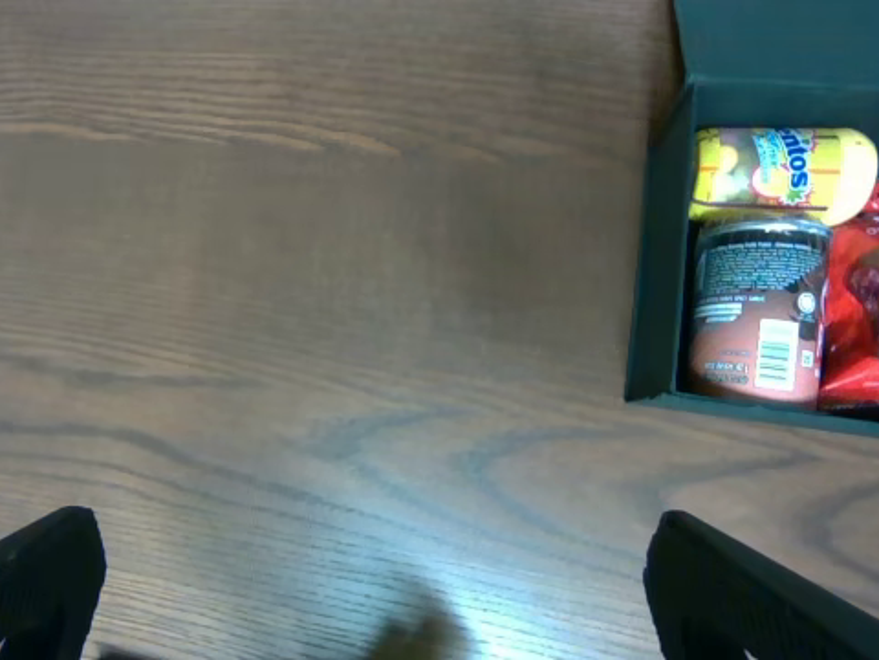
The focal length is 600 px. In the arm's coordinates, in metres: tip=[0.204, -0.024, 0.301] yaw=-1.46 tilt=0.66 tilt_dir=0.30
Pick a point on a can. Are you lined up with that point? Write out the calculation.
Can: at (760, 257)
Where the gripper would land if it went straight down: (434, 466)
Error right in the picture ≈ 0.182 m
Error up in the picture ≈ 0.115 m
Picture right, in the arm's axes = (cos(yaw), sin(yaw)) = (cos(-1.46), sin(-1.46)) = (0.111, -0.994)
Picture up, in the arm's axes = (-sin(yaw), cos(yaw)) = (0.994, 0.111)
Move = error right × picture right + error up × picture up = 0.182 × (0.111, -0.994) + 0.115 × (0.994, 0.111) = (0.135, -0.168) m
Goal = tip + move = (0.204, -0.024) + (0.135, -0.168) = (0.339, -0.192) m
Length of the move = √(0.135² + (-0.168)²) = 0.216 m
Lined up (within 0.02 m)? 0.216 ≥ 0.02, so no
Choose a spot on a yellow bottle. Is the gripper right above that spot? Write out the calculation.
Yellow bottle: at (777, 173)
Where the gripper would land if it went straight down: (434, 466)
Error right in the picture ≈ 0.201 m
Error up in the picture ≈ 0.167 m
Picture right, in the arm's axes = (cos(yaw), sin(yaw)) = (cos(-1.46), sin(-1.46)) = (0.111, -0.994)
Picture up, in the arm's axes = (-sin(yaw), cos(yaw)) = (0.994, 0.111)
Move = error right × picture right + error up × picture up = 0.201 × (0.111, -0.994) + 0.167 × (0.994, 0.111) = (0.188, -0.181) m
Goal = tip + move = (0.204, -0.024) + (0.188, -0.181) = (0.392, -0.205) m
Length of the move = √(0.188² + (-0.181)²) = 0.261 m
Lined up (within 0.02 m)? 0.261 ≥ 0.02, so no
